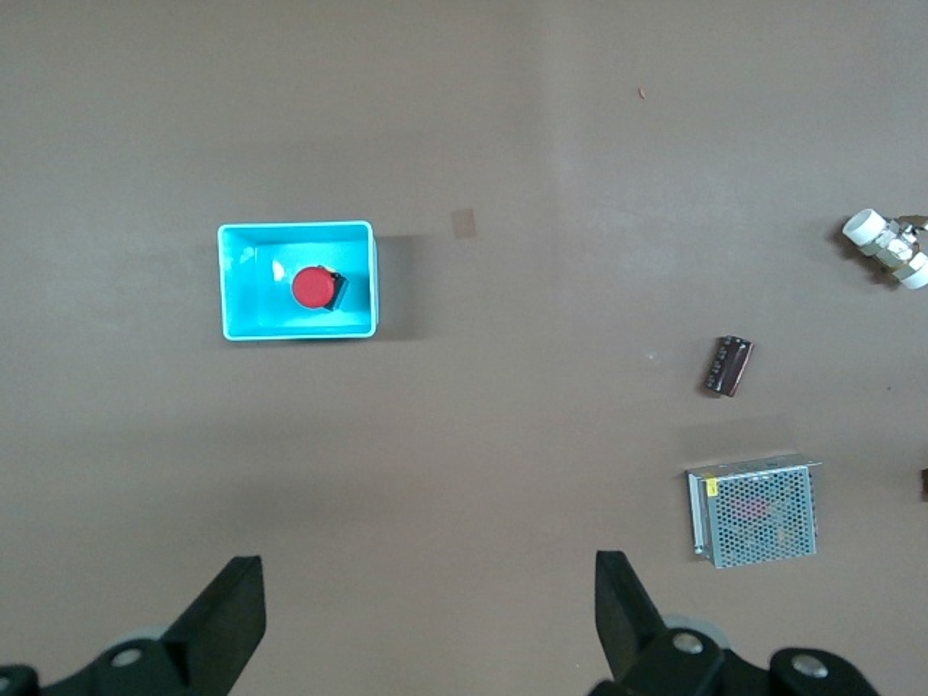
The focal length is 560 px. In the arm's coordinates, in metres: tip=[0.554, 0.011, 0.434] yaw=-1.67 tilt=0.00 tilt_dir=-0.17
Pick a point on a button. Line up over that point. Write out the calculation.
Button: at (311, 289)
Spot straight below the gripper: (459, 376)
Offset right in the image ≈ -0.134 m
Offset up in the image ≈ 0.093 m
Image right, in the arm's axes = (cos(yaw), sin(yaw)) = (cos(-1.67), sin(-1.67)) = (-0.099, -0.995)
Image up, in the arm's axes = (-sin(yaw), cos(yaw)) = (0.995, -0.099)
Move = offset right × image right + offset up × image up = -0.134 × (-0.099, -0.995) + 0.093 × (0.995, -0.099) = (0.106, 0.124) m
New position = tip + move = (0.554, 0.011) + (0.106, 0.124) = (0.660, 0.135) m
Distance to move = √(0.106² + 0.124²) = 0.163 m
Lined up to begin with (within 0.02 m)? 0.163 ≥ 0.02, so no
